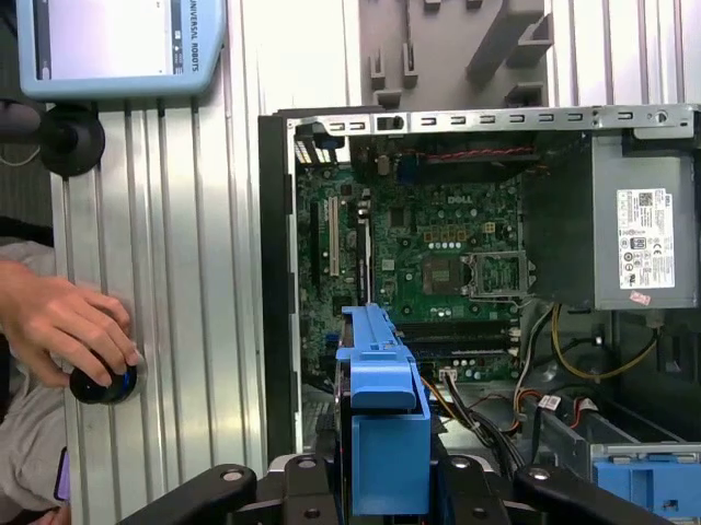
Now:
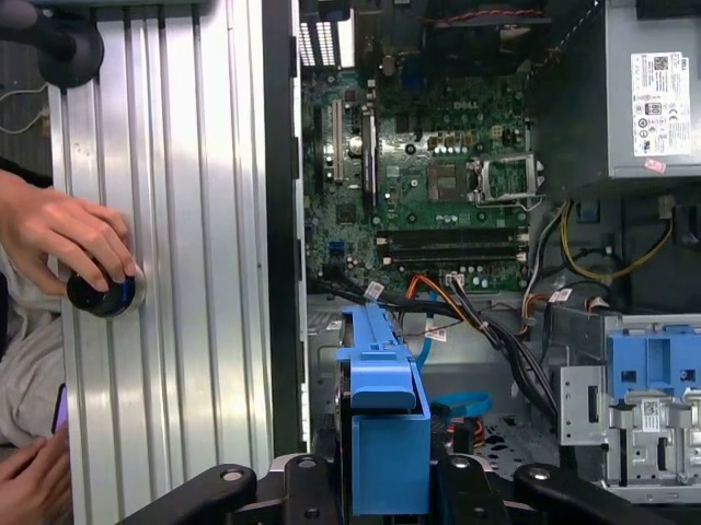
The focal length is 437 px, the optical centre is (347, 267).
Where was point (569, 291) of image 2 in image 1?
[557, 399]
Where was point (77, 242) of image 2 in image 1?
[81, 340]
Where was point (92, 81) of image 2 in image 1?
[93, 169]
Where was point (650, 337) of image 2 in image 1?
[633, 467]
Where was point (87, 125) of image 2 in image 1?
[88, 212]
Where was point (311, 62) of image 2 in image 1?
[307, 160]
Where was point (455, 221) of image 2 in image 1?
[448, 314]
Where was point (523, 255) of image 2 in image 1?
[514, 350]
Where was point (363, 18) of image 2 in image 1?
[357, 138]
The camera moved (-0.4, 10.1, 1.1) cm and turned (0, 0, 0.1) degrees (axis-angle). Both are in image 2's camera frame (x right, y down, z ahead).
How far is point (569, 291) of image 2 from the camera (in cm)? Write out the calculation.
Match in image 1: (557, 399)
Lens distortion: small
With the camera's turn undone = (557, 399) rotated by (0, 0, -0.1) degrees = (557, 399)
Shift in y = 399 - 291 = 108 px
Pixels from centre = 399 - 267 = 132 px
Depth = (focal length * move down - pixels from centre * move ahead) / shift = (437 * 10.1 - 132 * 1.1) / 108 = (4413.7 - 145.2) / 108 = 4268.5 / 108 = 39.5 cm
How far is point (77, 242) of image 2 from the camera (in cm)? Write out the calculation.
Match in image 1: (81, 340)
Lens distortion: small
With the camera's turn undone = (81, 340) rotated by (0, 0, -0.1) degrees = (81, 340)
Shift in y = 340 - 242 = 98 px
Pixels from centre = 340 - 267 = 73 px
Depth = (focal length * move down - pixels from centre * move ahead) / shift = (437 * 10.1 - 73 * 1.1) / 98 = (4413.7 - 80.3) / 98 = 4333.4 / 98 = 44.2 cm
